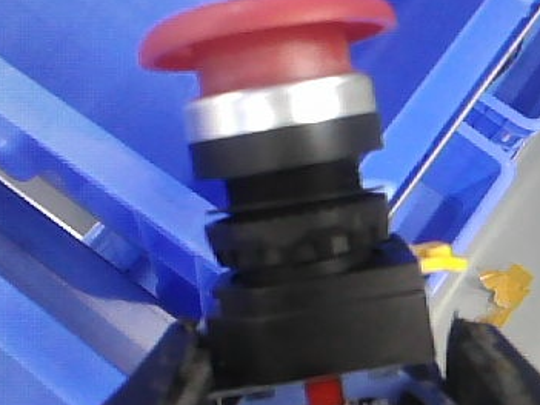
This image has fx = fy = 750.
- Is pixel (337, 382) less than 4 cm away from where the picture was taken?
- no
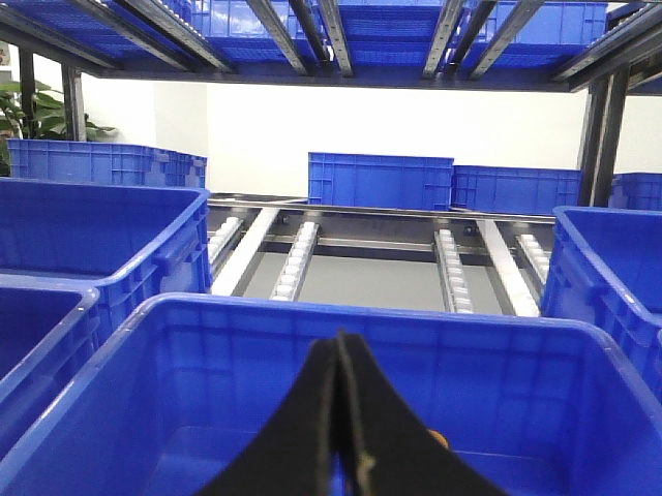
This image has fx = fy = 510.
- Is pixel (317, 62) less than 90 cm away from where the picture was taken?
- no
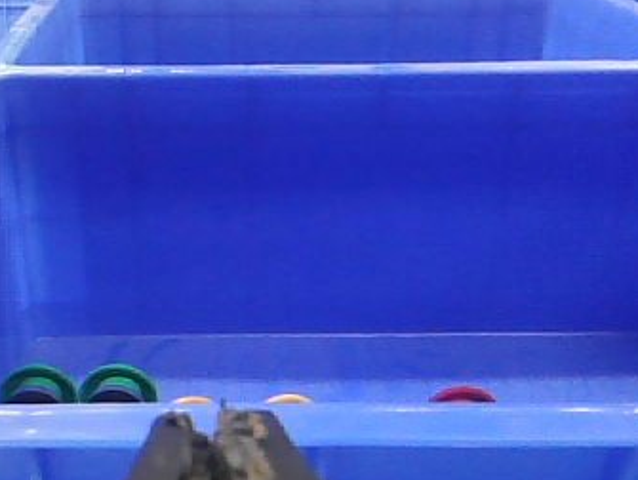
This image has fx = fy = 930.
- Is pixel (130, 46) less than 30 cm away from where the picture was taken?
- no
